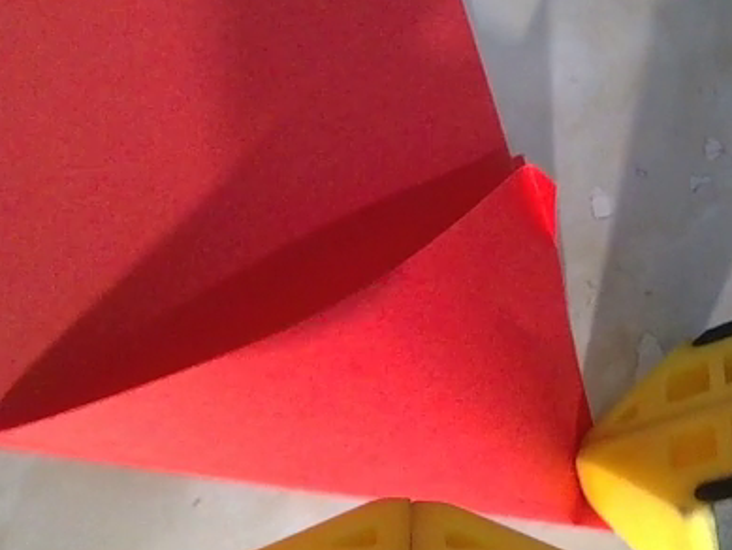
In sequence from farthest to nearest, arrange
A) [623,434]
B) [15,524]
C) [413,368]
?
[623,434] > [413,368] > [15,524]

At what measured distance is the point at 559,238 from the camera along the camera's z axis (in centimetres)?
15.3

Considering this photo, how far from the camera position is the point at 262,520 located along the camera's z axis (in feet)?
0.386

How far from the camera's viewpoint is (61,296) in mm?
97

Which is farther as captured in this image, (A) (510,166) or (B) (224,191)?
(A) (510,166)

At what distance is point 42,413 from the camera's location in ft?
0.316

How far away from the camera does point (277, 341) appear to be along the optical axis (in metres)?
0.107

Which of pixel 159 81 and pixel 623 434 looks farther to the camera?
pixel 623 434

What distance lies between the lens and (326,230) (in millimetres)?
119

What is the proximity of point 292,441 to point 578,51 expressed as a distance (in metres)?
0.098

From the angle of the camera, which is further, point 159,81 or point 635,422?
point 635,422

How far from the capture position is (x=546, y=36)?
14.5 cm

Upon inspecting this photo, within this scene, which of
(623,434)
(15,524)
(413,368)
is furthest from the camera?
(623,434)

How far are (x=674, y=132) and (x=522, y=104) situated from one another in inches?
2.10

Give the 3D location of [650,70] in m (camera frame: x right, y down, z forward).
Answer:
(0.065, -0.047, 0.166)

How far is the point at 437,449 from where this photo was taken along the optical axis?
0.433ft

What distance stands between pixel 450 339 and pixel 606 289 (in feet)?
0.180

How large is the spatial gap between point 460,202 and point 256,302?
4.0 centimetres

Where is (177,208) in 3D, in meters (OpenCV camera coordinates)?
(-0.026, -0.009, 0.105)

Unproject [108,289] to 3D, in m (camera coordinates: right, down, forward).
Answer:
(-0.034, 0.002, 0.101)

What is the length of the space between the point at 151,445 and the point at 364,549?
0.039 metres

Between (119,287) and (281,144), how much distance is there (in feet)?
0.105

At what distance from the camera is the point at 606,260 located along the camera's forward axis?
6.40 inches
